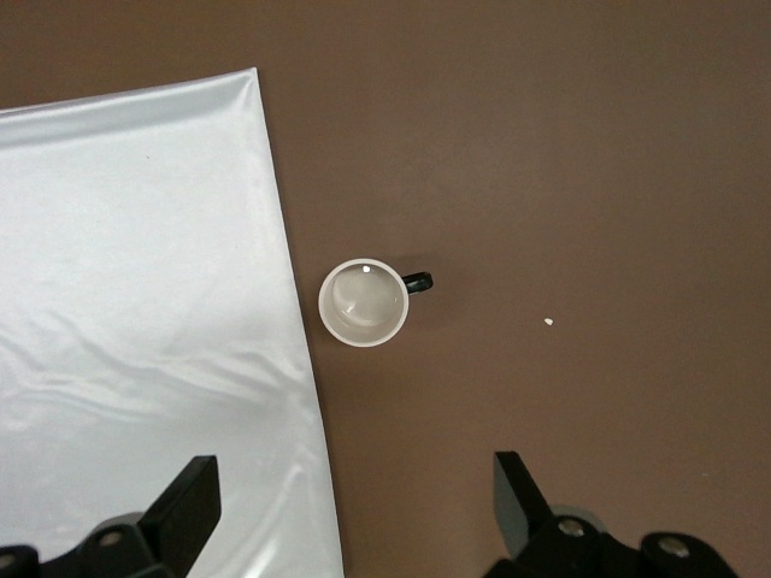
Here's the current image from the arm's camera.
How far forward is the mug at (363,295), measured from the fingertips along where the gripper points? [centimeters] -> It's 41.6 cm.
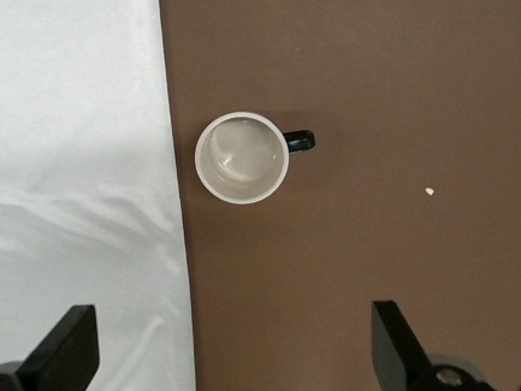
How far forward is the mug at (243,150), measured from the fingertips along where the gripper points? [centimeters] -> It's 39.6 cm.
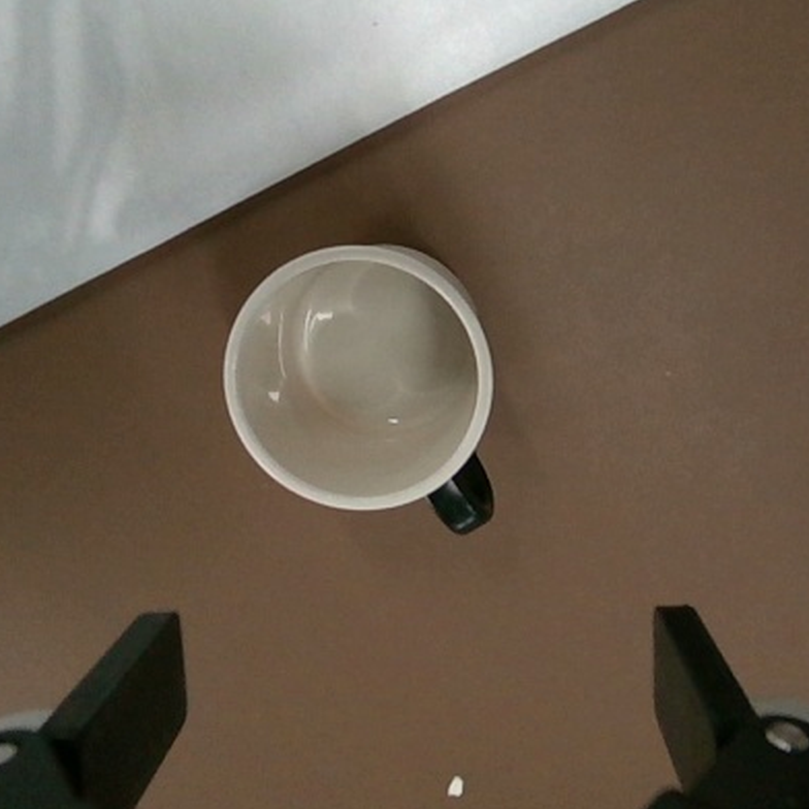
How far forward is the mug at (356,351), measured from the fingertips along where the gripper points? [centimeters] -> It's 20.4 cm.
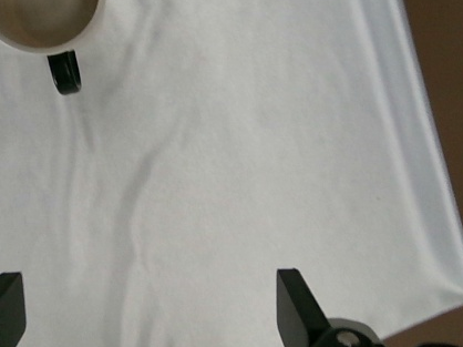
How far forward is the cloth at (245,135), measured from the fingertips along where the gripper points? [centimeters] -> It's 26.2 cm.
